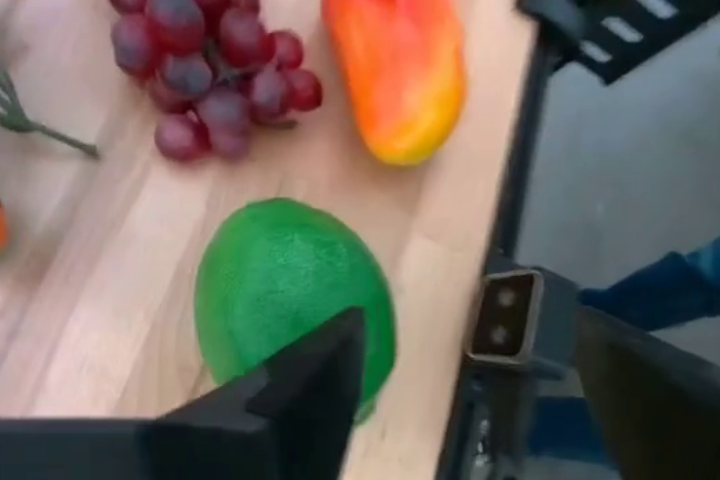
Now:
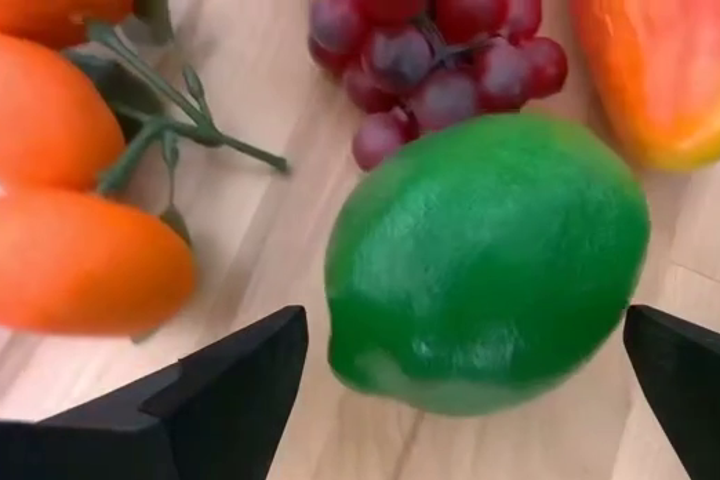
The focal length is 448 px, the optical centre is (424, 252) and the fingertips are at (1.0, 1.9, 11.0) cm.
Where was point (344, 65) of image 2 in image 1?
[146, 75]
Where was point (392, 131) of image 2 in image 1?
[187, 129]
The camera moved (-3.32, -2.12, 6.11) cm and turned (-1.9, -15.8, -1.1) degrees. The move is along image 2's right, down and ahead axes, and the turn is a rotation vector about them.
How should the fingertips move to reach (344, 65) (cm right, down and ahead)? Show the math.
Match in image 1: (146, 75)
Lens distortion: too large to triangulate
Depth ≈ 13.7 cm
Right of the camera = (x - centre x) × depth / focal length = (344 - 424) × 13.7 / 448 = -2.4 cm
Down from the camera = (y - centre y) × depth / focal length = (65 - 252) × 13.7 / 448 = -5.7 cm
From the fingertips = (right, down, depth) - fingertips = (-2.4, -5.7, 13.7) - (1.0, 1.9, 11.0) = (-3.4, -7.6, 2.7) cm
Is that point where the fingertips would close? no
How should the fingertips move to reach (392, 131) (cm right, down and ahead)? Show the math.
Match in image 1: (187, 129)
Lens distortion: small
Corrected for the turn = (187, 129) rotated by (1.9, 15.8, 1.1) degrees = (329, 122)
Parallax in x = 329 - 392 = -63 px
Pixels from centre = 329 - 424 = -95 px
Depth = (focal length × move right - pixels from centre × move ahead) / parallax = (448 × (-3.32) - (-95) × 6.11) / (-63) = (-1487.36 - (-580.45)) / (-63) = -906.91 / (-63) = 14.4 cm
Right of the camera = (x - centre x) × depth / focal length = (392 - 424) × 14.4 / 448 = -1.0 cm
Down from the camera = (y - centre y) × depth / focal length = (131 - 252) × 14.4 / 448 = -3.9 cm
From the fingertips = (right, down, depth) - fingertips = (-1.0, -3.9, 14.4) - (1.0, 1.9, 11.0) = (-2.0, -5.8, 3.4) cm
Is that point where the fingertips would close? no
